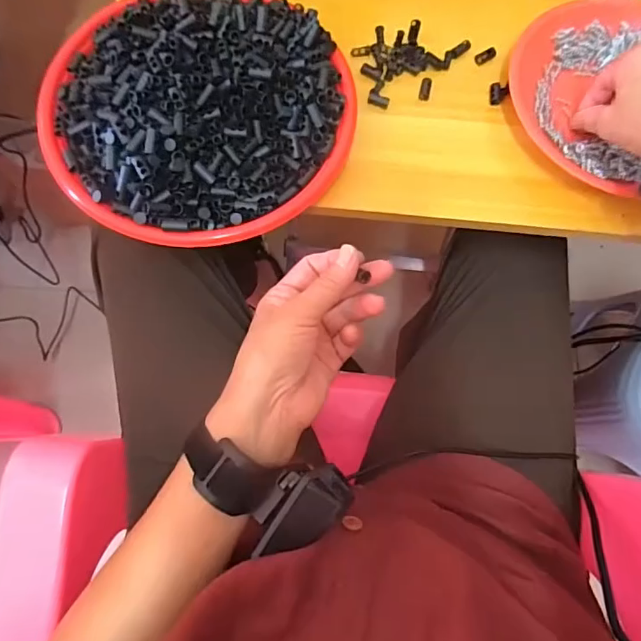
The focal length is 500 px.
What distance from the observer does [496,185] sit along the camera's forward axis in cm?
43.1

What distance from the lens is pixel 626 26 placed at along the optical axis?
1.416 ft

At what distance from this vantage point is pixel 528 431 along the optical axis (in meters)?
0.463

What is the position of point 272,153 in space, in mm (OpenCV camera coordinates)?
(-38, -130, 382)

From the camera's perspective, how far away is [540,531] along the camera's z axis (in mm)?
402

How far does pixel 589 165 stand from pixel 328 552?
13.84 inches

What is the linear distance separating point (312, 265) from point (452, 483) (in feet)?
0.705

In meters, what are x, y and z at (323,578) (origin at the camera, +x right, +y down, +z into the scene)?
(0.001, 0.148, 0.296)

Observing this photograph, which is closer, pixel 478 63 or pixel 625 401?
pixel 478 63

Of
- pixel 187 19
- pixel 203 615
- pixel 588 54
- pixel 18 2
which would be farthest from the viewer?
pixel 18 2

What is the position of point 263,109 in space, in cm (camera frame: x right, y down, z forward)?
(-4.4, -16.2, 37.5)

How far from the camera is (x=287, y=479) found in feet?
0.988

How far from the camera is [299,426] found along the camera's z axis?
1.009 ft

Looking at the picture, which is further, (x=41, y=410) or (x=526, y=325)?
(x=41, y=410)

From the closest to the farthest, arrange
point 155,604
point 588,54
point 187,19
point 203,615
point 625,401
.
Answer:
point 203,615
point 155,604
point 187,19
point 588,54
point 625,401

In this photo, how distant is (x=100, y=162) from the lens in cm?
36.7

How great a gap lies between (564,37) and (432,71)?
0.406 feet

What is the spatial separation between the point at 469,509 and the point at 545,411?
122 millimetres

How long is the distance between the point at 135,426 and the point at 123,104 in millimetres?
259

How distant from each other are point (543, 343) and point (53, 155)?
44.4 cm

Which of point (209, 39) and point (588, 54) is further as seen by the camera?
point (588, 54)

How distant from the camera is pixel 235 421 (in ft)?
0.953

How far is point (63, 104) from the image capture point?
37.4cm
